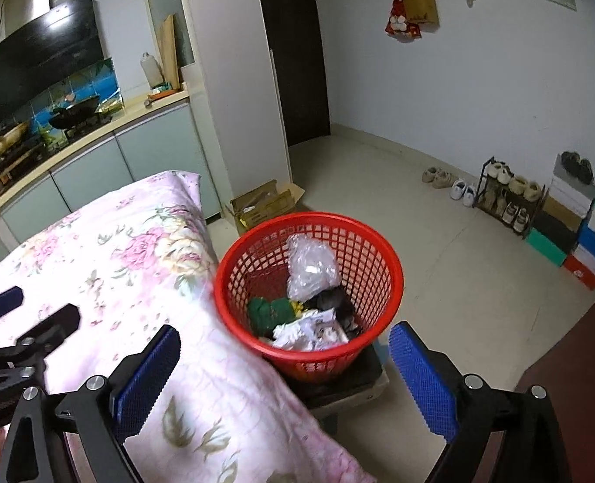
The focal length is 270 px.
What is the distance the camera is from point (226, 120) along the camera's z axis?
0.984m

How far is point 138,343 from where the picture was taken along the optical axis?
21.2 centimetres

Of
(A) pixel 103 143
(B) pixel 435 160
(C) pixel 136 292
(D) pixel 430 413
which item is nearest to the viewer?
(D) pixel 430 413

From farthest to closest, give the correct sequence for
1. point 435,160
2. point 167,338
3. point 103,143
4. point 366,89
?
point 366,89, point 435,160, point 103,143, point 167,338

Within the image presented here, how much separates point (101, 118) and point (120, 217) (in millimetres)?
1163

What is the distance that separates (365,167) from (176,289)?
5.850 ft

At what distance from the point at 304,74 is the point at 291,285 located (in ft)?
7.191

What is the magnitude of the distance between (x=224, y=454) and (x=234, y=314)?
0.151m

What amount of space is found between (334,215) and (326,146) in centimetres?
198.0

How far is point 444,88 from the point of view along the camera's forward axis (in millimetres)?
1335

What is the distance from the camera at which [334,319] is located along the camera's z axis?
0.316 meters

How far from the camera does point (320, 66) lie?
1985 mm

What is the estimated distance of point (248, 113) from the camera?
3.345 ft

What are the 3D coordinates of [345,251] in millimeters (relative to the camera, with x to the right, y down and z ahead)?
(65, 13, 365)

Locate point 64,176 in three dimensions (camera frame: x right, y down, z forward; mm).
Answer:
(-1038, -313, 840)

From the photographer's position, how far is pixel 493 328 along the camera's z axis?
2.713 feet

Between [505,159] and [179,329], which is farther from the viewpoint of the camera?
[505,159]

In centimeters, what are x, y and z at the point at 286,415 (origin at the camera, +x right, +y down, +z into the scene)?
(-0.8, 14.2, 18.6)

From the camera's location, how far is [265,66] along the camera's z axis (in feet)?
3.079

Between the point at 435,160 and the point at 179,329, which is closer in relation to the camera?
the point at 179,329

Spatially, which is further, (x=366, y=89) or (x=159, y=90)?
(x=366, y=89)

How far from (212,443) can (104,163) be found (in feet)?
4.116

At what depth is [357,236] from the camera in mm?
340
